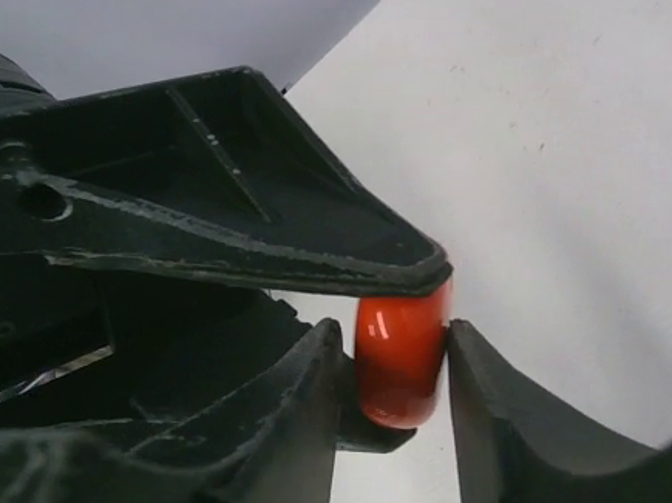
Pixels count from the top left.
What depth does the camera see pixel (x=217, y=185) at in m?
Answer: about 0.143 m
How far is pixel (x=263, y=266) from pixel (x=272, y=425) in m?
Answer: about 0.047 m
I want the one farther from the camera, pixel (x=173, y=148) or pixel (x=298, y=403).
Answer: pixel (x=173, y=148)
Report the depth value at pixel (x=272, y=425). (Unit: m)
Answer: about 0.083 m
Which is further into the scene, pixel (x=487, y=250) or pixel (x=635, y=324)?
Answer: pixel (x=487, y=250)
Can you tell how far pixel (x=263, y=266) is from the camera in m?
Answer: about 0.125 m
